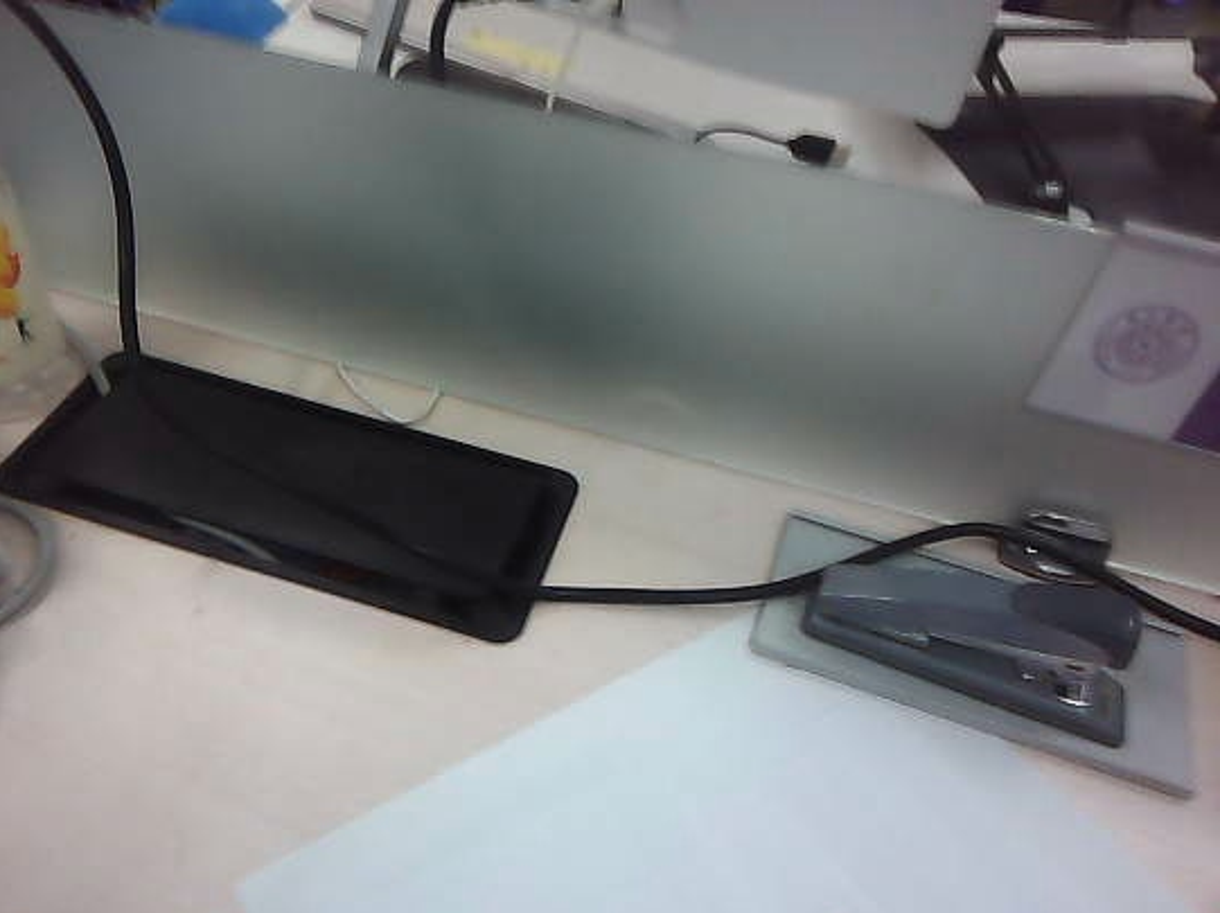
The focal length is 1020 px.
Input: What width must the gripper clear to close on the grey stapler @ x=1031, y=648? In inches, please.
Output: roughly 2.0 inches
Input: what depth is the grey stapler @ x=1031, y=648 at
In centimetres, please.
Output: 41.5 centimetres.
